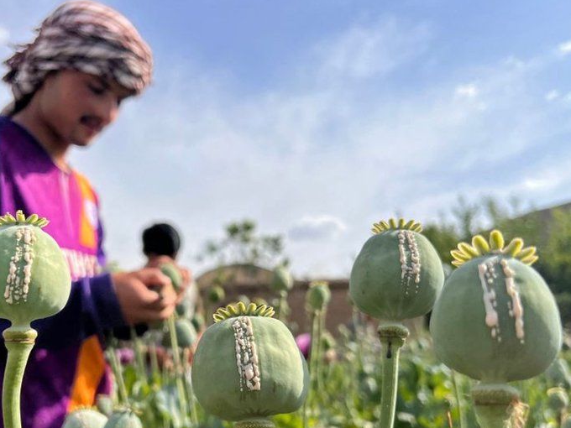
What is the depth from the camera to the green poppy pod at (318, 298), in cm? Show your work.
Edges: (318, 281), (318, 311)
True size across the view ≈ 5.7 cm
Apparent size = 311 - 281 = 30 px
Focal length ≈ 700 px
Depth = focal length * true size / apparent size = 700 * 5.7 / 30 = 133.0 cm
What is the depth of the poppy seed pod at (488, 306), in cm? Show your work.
Edges: (495, 229), (495, 384)
True size across the view ≈ 7.1 cm
Apparent size = 384 - 229 = 155 px
Depth = focal length * true size / apparent size = 700 * 7.1 / 155 = 32.1 cm
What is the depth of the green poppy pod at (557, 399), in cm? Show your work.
Edges: (557, 386), (557, 412)
True size across the view ≈ 4.4 cm
Apparent size = 412 - 386 = 26 px
Depth = focal length * true size / apparent size = 700 * 4.4 / 26 = 118.5 cm
